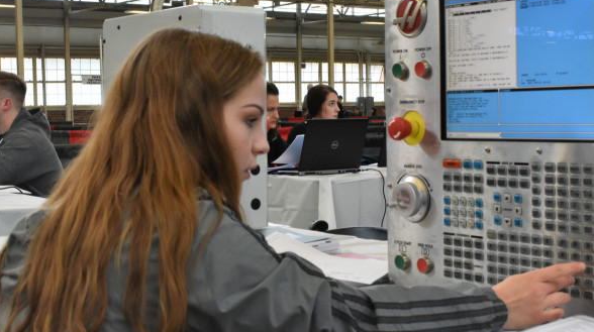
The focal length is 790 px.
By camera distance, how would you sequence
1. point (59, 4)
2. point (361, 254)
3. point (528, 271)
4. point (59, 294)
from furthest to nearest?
point (59, 4) > point (361, 254) > point (528, 271) > point (59, 294)

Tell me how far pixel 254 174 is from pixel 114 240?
1341mm

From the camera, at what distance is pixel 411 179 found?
128cm

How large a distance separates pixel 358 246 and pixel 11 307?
0.97 m

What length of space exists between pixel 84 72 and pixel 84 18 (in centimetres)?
123

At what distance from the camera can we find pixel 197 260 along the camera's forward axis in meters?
0.87

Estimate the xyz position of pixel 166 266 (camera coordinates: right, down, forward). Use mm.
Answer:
(-141, 109, 854)

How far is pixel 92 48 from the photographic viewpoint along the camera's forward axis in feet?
54.5

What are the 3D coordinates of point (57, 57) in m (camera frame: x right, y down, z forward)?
(-4.92, -2.24, 16.27)

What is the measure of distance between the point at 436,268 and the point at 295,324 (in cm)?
43

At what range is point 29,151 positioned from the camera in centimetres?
369

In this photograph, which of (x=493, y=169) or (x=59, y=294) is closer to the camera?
(x=59, y=294)

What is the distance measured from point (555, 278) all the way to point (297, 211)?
321 cm

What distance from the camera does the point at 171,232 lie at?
0.87 m

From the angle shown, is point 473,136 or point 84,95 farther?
point 84,95

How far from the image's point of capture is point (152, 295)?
88 cm

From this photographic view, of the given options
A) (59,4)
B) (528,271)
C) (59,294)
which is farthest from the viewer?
(59,4)

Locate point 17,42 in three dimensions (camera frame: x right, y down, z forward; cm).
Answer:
(-367, -162, 1045)

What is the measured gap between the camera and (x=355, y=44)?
19442 mm

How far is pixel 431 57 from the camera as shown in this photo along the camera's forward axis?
49.2 inches

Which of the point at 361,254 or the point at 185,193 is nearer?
the point at 185,193

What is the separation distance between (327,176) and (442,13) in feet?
9.96

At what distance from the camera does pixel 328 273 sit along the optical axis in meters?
1.42
